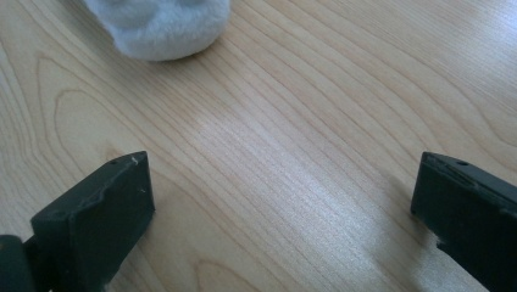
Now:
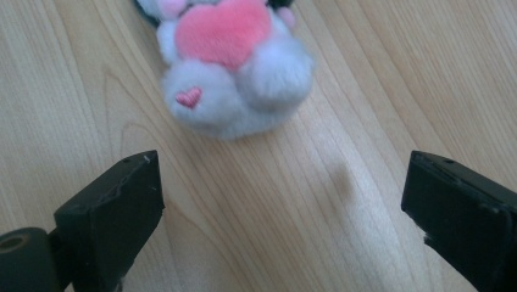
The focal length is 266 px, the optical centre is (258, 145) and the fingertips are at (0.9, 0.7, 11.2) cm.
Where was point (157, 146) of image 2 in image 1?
[95, 102]
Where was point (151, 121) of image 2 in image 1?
[88, 83]
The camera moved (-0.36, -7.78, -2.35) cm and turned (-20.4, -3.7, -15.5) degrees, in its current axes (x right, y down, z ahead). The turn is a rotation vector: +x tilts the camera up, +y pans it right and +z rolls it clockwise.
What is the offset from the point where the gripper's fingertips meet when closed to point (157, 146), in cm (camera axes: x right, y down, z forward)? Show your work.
Match in image 1: (95, 102)
Lens distortion: small
Corrected for the turn = (95, 102) rotated by (20.4, 3.7, 15.5) degrees = (126, -49)
Parallax in y = -49 - 146 = -195 px
Pixels from centre = -49 - 145 = -194 px
Depth = (focal length * move down - pixels from centre * move ahead) / parallax = (266 * (-7.78) - (-194) * (-2.35)) / (-195) = (-2069.48 - 455.9) / (-195) = -2525.38 / (-195) = 13.0 cm
Right of the camera = (x - centre x) * depth / focal length = (157 - 258) * 13.0 / 266 = -4.9 cm
Down from the camera = (y - centre y) * depth / focal length = (146 - 145) * 13.0 / 266 = 0.0 cm
From the fingertips = (right, down, depth) - fingertips = (-4.9, 0.0, 13.0) - (0.9, 0.7, 11.2) = (-5.8, -0.7, 1.8) cm
Between the fingers? no
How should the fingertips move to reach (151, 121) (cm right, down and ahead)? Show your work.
Match in image 1: (88, 83)
Lens distortion: small
Corrected for the turn = (88, 83) rotated by (20.4, 3.7, 15.5) degrees = (120, -77)
Parallax in y = -77 - 121 = -198 px
Pixels from centre = -77 - 145 = -222 px
Depth = (focal length * move down - pixels from centre * move ahead) / parallax = (266 * (-7.78) - (-222) * (-2.35)) / (-198) = (-2069.48 - 521.7) / (-198) = -2591.18 / (-198) = 13.1 cm
Right of the camera = (x - centre x) * depth / focal length = (151 - 258) * 13.1 / 266 = -5.3 cm
Down from the camera = (y - centre y) * depth / focal length = (121 - 145) * 13.1 / 266 = -1.2 cm
From the fingertips = (right, down, depth) - fingertips = (-5.3, -1.2, 13.1) - (0.9, 0.7, 11.2) = (-6.2, -1.9, 1.9) cm
Between the fingers? no
